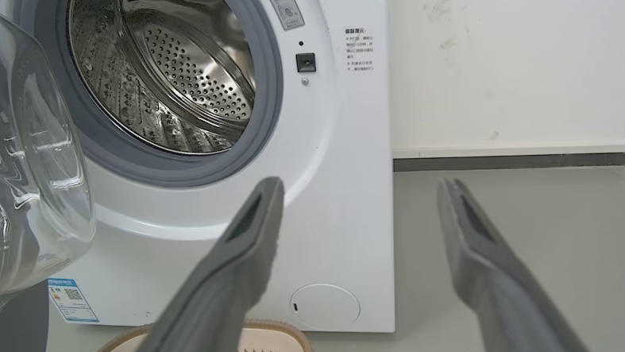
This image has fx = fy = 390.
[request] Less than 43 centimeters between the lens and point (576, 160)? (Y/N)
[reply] N
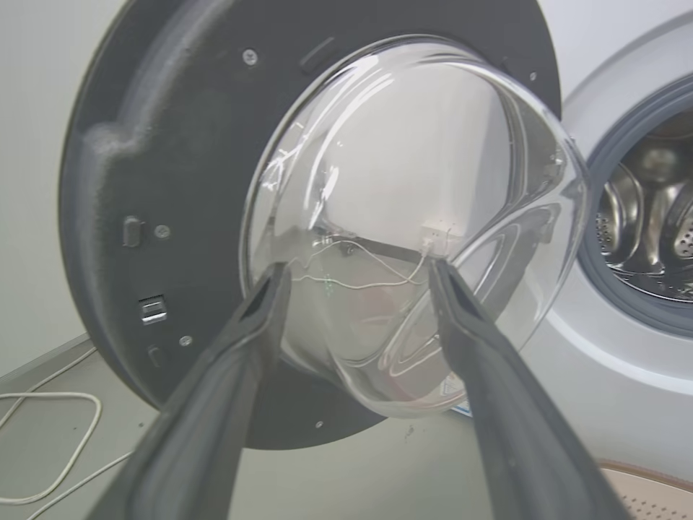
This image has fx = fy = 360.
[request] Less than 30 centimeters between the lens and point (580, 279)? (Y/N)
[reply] N
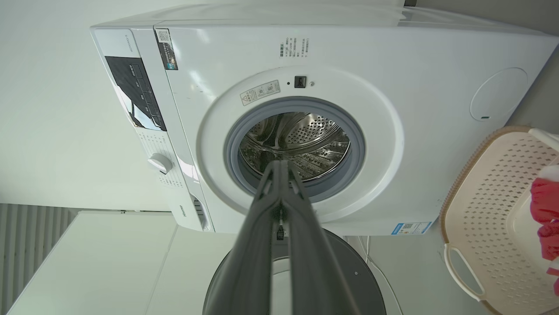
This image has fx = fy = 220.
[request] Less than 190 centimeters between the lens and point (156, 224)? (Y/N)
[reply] Y
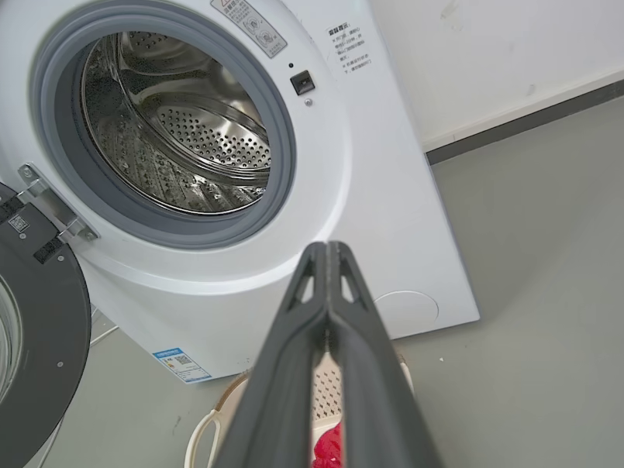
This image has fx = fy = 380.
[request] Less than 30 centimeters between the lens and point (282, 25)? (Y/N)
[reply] N
